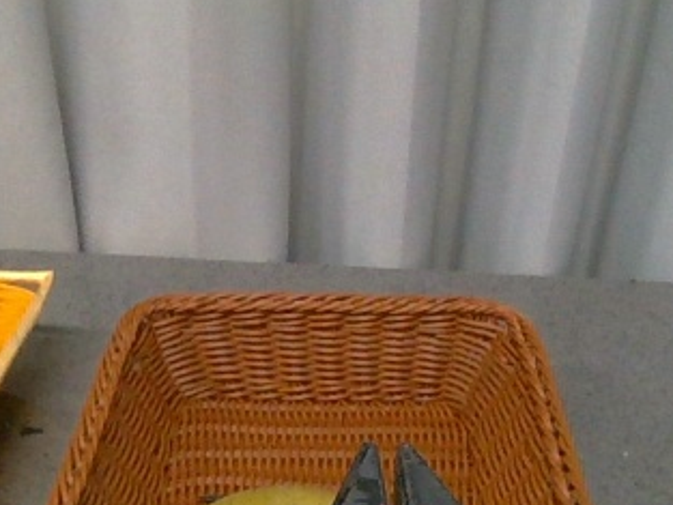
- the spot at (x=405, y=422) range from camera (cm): 50.8
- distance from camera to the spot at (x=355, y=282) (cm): 68.4
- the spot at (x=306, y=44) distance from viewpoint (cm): 63.6
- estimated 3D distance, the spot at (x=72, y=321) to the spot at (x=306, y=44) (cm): 26.6
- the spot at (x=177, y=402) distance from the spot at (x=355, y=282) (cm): 21.5
